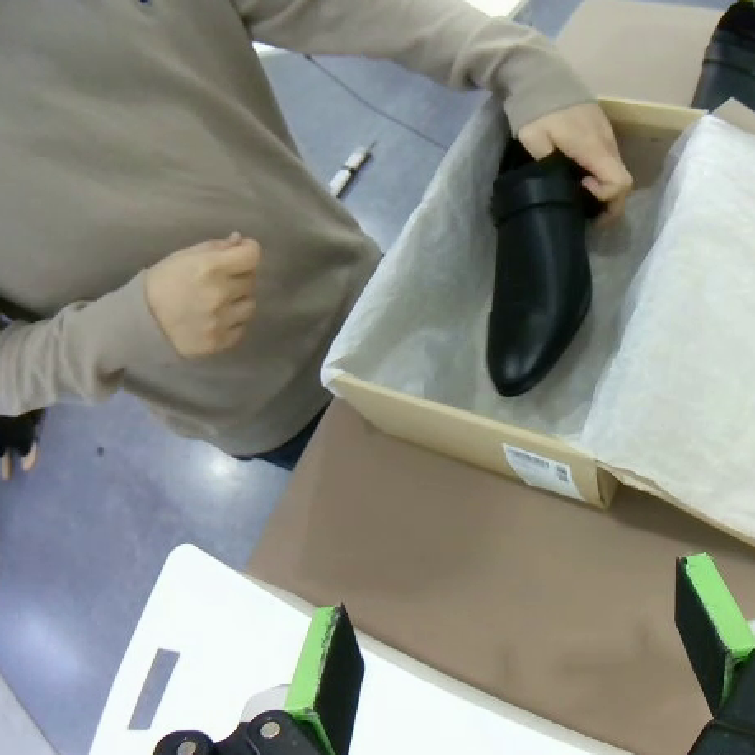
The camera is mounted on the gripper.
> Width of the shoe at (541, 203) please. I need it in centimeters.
8 centimeters
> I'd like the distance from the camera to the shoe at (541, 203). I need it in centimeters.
47 centimeters
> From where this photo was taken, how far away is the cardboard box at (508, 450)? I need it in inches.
16 inches
